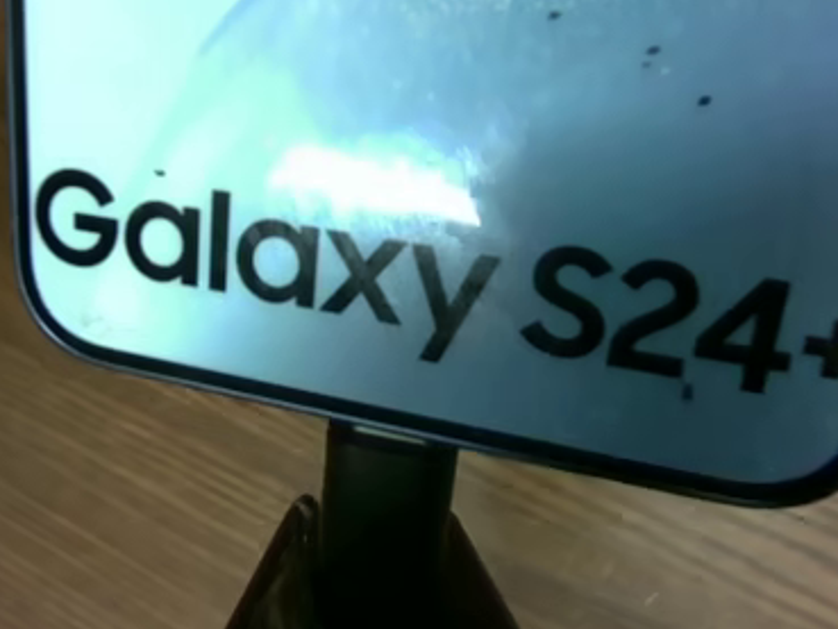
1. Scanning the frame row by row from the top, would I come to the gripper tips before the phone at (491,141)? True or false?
false
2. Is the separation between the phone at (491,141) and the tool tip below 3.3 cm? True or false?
false
